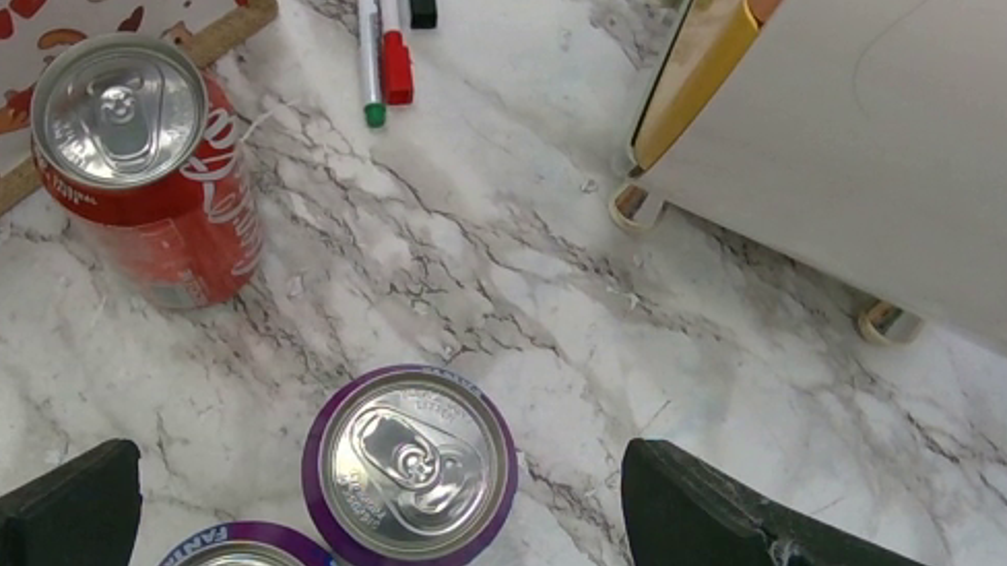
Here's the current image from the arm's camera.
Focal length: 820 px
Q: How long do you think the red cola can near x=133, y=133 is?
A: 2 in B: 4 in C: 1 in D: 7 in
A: B
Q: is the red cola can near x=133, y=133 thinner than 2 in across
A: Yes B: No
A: B
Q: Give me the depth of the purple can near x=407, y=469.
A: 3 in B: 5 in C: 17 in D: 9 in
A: D
